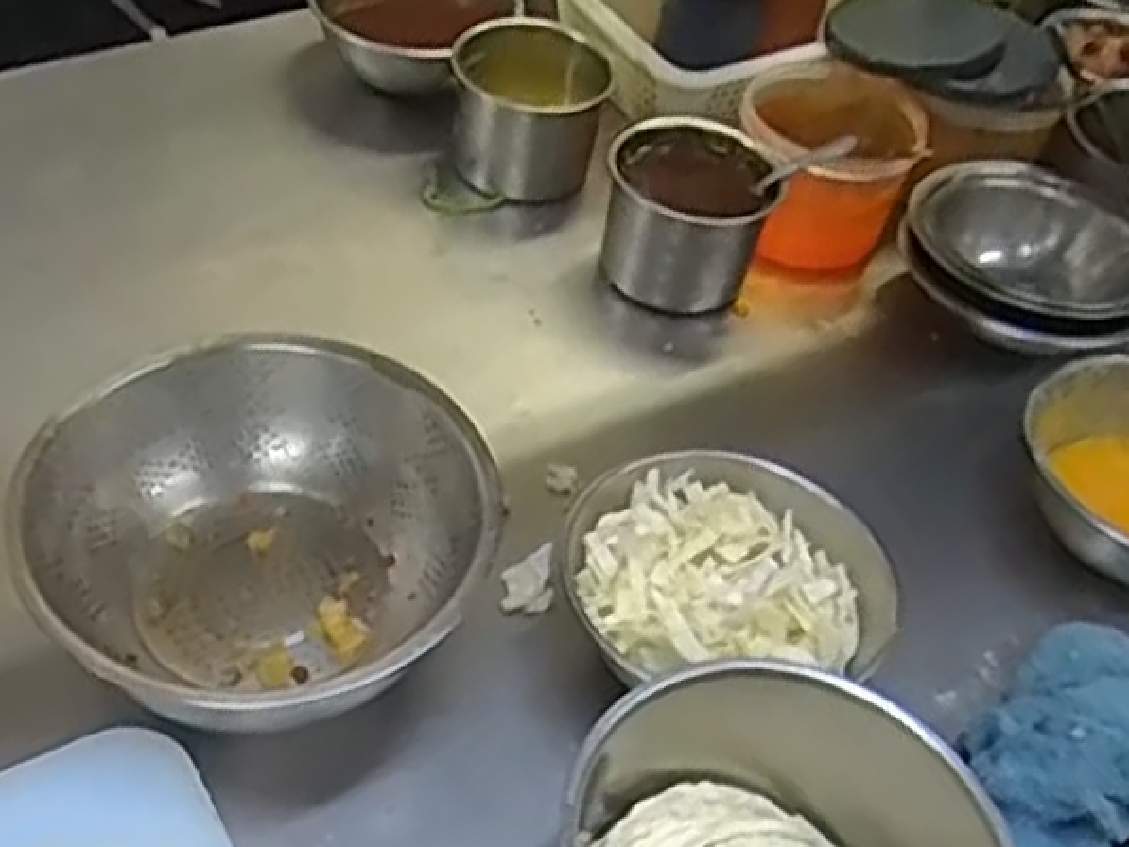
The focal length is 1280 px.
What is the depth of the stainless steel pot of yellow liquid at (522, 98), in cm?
101.7
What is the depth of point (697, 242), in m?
0.883
